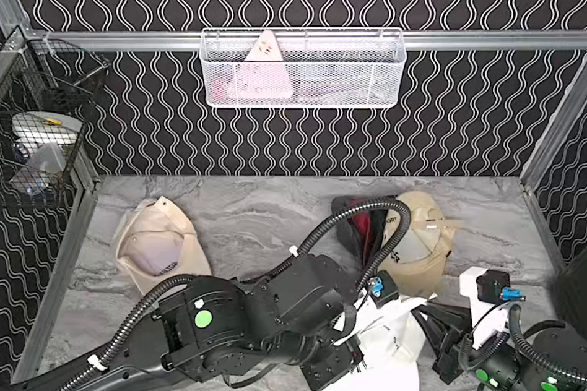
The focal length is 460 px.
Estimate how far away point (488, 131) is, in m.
1.161
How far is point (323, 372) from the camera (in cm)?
51.6
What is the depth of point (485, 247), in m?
1.098
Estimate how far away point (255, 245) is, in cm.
110.7
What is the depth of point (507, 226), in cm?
114.3
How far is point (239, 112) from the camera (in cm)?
112.6
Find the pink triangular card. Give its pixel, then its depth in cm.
(256, 81), 89.4 cm
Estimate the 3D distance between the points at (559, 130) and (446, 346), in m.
0.796
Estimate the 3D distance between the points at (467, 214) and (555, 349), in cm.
75.1
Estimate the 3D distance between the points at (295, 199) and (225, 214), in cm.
18.4
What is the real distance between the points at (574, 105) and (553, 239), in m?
0.329
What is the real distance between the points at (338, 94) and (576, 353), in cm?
62.9
